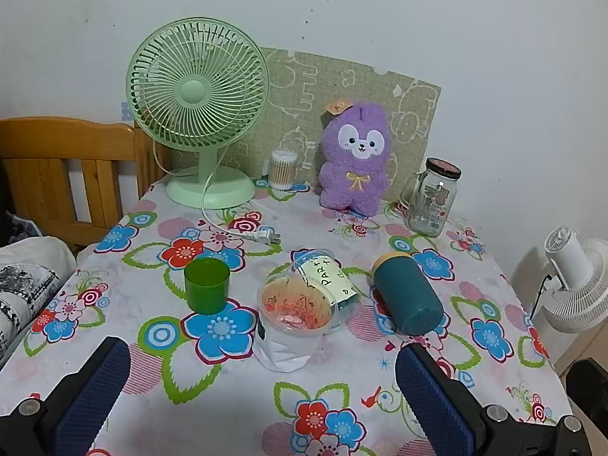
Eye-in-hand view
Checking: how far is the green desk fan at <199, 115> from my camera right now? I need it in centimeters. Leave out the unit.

43.7

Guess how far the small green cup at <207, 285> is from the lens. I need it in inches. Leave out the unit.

14.4

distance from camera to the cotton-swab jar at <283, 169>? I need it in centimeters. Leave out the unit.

64.2

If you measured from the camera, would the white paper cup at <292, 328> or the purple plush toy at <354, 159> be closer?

white paper cup

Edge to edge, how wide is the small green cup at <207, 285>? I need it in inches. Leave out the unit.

1.9

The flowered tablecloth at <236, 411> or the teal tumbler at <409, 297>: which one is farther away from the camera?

teal tumbler

